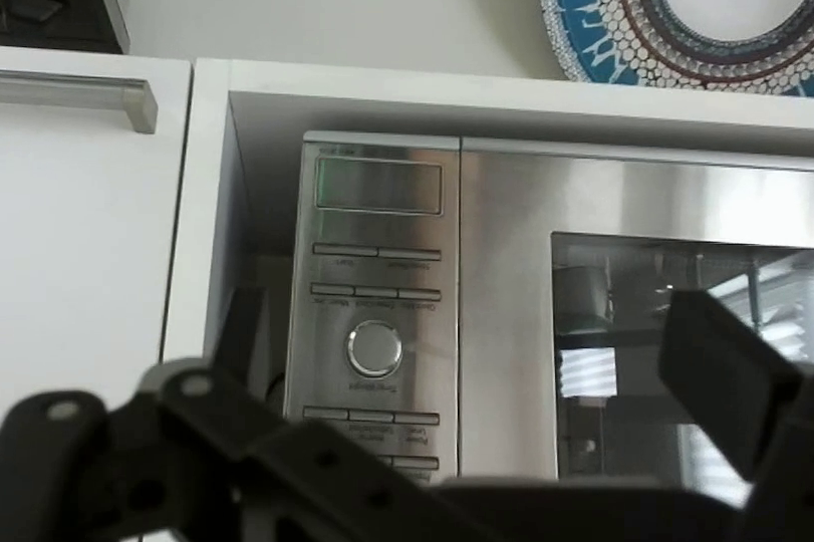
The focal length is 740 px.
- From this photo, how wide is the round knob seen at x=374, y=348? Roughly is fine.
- 0.03 m
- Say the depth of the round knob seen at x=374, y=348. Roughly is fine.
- 0.37 m
